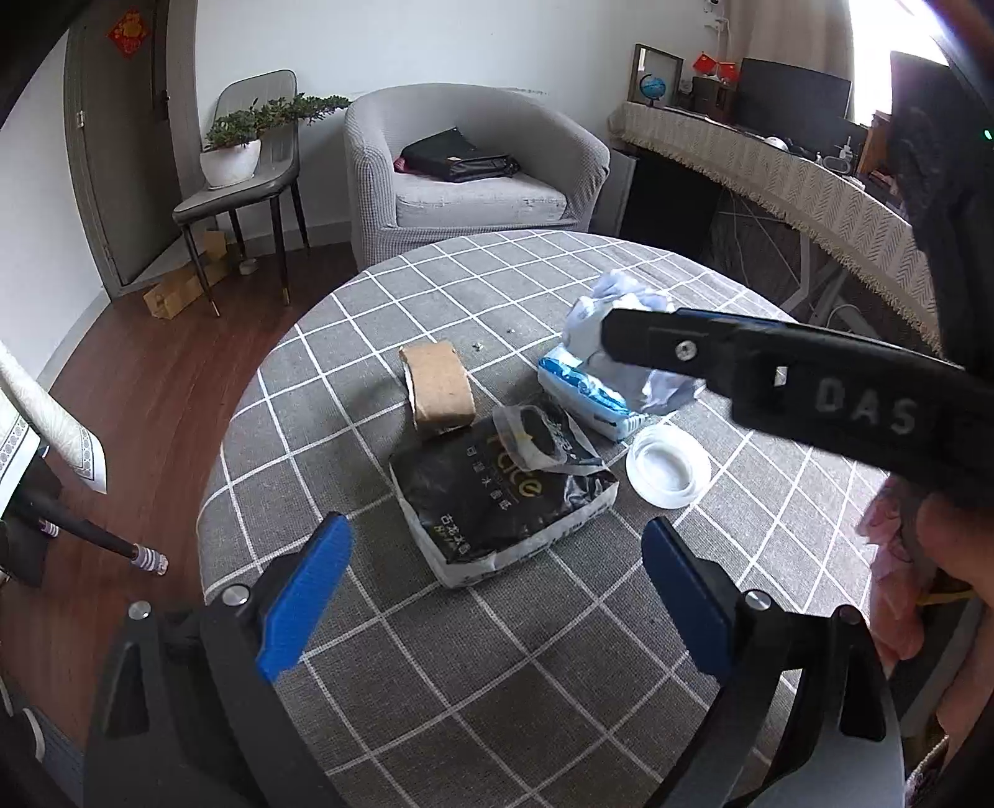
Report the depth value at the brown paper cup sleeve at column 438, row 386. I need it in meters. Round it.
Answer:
0.14m
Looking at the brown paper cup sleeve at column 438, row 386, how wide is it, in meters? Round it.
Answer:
0.02m
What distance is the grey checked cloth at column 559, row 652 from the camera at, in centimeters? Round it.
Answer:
11cm
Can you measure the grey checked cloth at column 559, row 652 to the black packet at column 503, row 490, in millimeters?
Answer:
61mm
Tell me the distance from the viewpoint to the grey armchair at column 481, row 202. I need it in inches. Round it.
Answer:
34in
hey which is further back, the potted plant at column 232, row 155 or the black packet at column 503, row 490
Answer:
The potted plant
